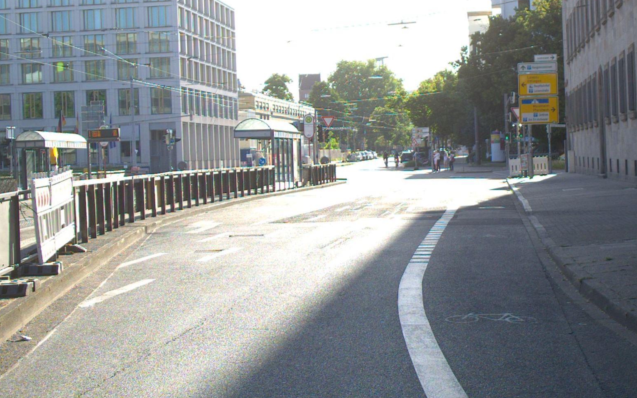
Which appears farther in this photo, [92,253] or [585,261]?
[92,253]

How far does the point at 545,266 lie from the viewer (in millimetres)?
18162

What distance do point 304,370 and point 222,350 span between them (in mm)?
1266

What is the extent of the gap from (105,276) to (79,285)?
1631 mm

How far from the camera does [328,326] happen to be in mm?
12329

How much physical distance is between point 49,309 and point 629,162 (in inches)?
1702

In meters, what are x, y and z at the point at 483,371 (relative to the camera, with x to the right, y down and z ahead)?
(1.16, 1.21, 9.96)

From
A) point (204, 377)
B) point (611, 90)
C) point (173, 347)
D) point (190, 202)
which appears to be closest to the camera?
point (204, 377)

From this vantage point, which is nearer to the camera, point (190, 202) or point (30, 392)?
point (30, 392)

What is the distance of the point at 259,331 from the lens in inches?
477

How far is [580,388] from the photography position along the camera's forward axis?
9.25 meters

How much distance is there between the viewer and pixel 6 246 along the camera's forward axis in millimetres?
14744

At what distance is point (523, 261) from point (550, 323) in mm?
6333

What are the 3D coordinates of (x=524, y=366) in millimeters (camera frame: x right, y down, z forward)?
(1463, 1187, 10057)

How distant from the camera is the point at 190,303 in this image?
14.2 meters

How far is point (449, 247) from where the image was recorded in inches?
851

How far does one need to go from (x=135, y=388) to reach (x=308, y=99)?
2270 inches

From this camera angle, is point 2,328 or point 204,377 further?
point 2,328

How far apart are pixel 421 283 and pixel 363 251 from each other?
15.4 ft

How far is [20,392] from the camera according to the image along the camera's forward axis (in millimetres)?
9137

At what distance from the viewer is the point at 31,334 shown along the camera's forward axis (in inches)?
462

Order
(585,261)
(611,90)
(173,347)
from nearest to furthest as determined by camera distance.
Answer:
(173,347), (585,261), (611,90)

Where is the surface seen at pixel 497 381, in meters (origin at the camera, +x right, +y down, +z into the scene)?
(1.20, 1.22, 9.48)
